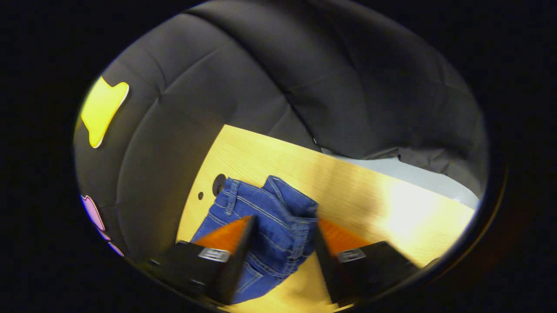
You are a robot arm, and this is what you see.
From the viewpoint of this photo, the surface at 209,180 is 29.8 cm away.
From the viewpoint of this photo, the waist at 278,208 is 14.0 cm away.
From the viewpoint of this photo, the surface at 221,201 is 18.7 cm away.
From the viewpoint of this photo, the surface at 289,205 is 15.1 cm away.
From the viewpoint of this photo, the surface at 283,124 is 52.3 cm away.
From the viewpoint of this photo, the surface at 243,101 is 37.1 cm away.
